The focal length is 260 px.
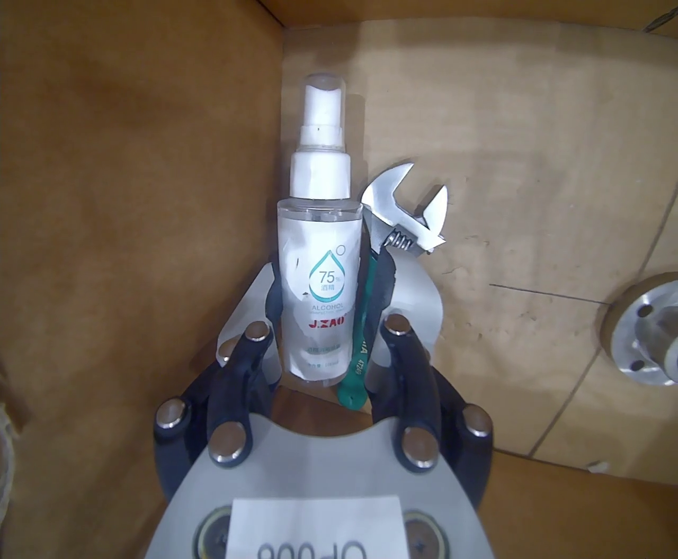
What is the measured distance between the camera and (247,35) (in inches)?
3.68

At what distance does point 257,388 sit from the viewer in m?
0.075

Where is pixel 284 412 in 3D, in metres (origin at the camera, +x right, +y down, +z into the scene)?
(-0.031, 0.097, 0.169)

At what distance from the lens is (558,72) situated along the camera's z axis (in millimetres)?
82

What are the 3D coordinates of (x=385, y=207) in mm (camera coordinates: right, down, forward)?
(25, -28, 116)

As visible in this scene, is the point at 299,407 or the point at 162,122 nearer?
the point at 162,122

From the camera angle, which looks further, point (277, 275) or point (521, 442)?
point (521, 442)

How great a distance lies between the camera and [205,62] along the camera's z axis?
79 millimetres

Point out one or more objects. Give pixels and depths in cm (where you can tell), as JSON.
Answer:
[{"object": "wrench", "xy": [385, 205], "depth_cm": 11.6}, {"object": "metal flange", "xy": [642, 339]}, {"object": "spray bottle", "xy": [318, 275], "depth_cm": 10.6}]

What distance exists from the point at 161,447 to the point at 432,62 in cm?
15.3

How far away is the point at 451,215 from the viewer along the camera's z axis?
0.111 metres

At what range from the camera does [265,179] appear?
126 millimetres

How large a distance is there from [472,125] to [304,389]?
0.598ft

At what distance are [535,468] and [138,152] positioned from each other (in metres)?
0.245

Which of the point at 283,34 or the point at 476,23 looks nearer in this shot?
the point at 476,23

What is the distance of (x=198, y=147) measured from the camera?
85 millimetres

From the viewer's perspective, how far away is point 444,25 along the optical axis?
0.289 feet

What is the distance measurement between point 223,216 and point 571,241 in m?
0.145
